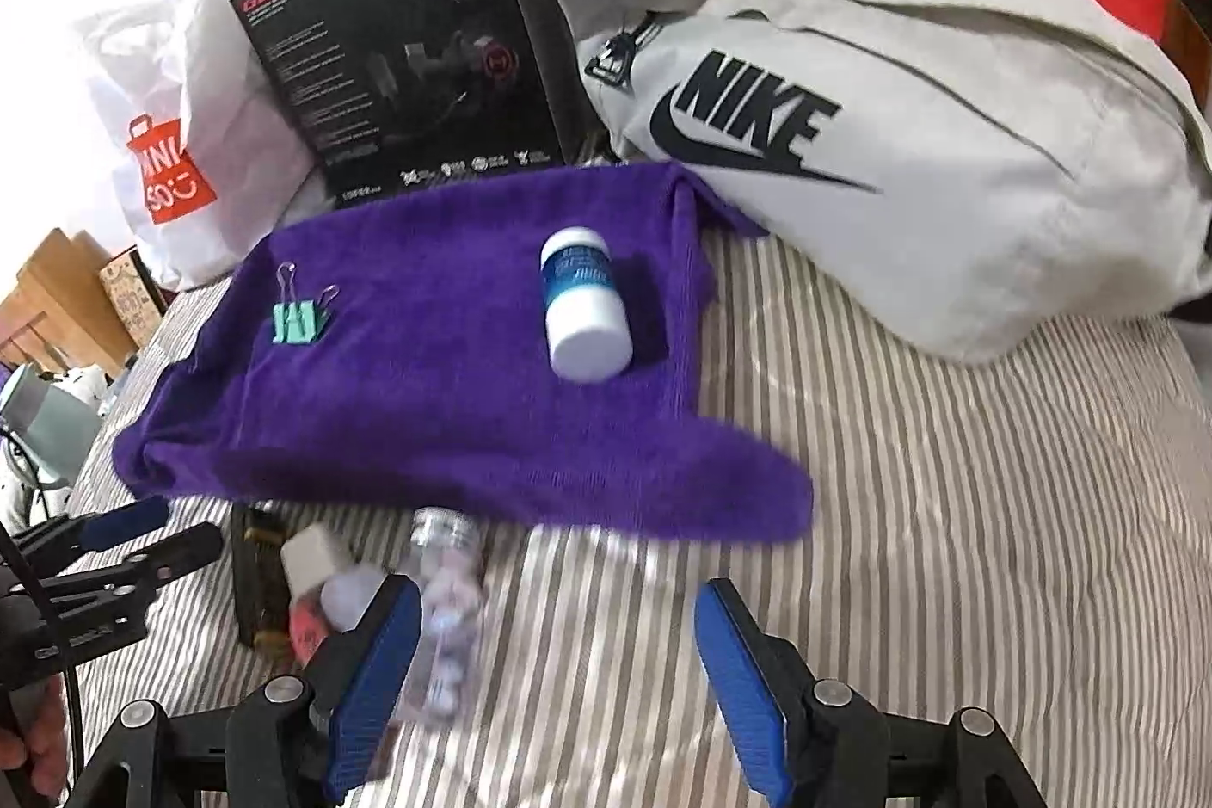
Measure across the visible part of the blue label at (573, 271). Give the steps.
Real span: about 3.3 cm
Edge pixels: (542, 280), (609, 262)
Span in the image = sqrt((609 - 542)^2 + (280 - 262)^2) = 69 px
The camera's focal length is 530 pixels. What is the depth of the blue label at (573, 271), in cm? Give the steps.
Depth = focal length * real span / span in the image = 530 * 3.3 / 69 = 25.3 cm
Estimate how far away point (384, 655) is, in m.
0.090
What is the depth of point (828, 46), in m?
0.154
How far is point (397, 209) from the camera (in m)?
0.326
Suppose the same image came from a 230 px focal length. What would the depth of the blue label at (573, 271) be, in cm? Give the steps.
Depth = focal length * real span / span in the image = 230 * 3.3 / 69 = 11.0 cm
